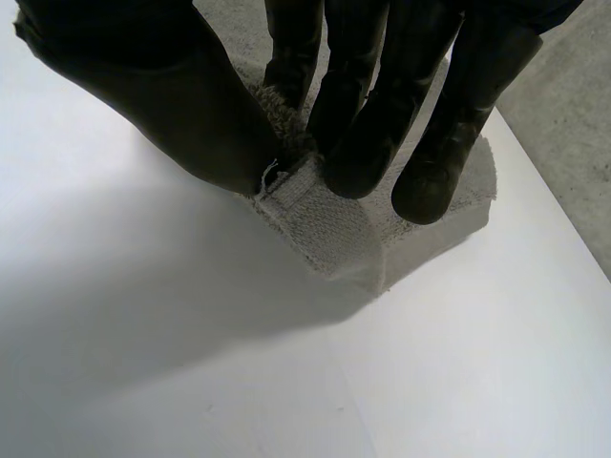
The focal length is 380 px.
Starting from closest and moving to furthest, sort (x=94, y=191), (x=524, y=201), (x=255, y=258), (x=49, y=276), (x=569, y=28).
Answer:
1. (x=49, y=276)
2. (x=94, y=191)
3. (x=255, y=258)
4. (x=524, y=201)
5. (x=569, y=28)

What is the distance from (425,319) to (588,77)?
515mm

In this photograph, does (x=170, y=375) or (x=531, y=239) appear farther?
(x=531, y=239)

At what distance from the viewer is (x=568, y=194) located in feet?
1.838

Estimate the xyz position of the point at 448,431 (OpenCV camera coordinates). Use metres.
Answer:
(0.081, 0.115, 0.207)

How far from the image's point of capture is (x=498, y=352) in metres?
0.275

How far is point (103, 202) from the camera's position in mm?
151

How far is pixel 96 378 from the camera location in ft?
0.402

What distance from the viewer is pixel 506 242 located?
1.225 feet

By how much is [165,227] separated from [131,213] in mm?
15

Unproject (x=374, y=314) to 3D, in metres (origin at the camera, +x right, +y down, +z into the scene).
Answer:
(0.042, 0.051, 0.216)

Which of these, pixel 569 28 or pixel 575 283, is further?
pixel 569 28

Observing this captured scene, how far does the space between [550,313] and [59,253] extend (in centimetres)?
40.4

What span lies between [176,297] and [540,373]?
0.294m

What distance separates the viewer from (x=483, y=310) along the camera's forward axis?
28.8cm

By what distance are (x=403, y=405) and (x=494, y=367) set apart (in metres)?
0.105

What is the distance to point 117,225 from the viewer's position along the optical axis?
15.0 centimetres

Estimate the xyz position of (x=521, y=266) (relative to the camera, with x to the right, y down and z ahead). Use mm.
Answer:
(216, 40, 368)

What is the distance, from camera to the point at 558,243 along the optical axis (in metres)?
0.472

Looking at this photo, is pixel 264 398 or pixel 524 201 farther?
pixel 524 201

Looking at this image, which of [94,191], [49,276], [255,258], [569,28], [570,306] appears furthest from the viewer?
[569,28]

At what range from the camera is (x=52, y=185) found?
0.143 metres

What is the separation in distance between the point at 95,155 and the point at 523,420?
305 mm
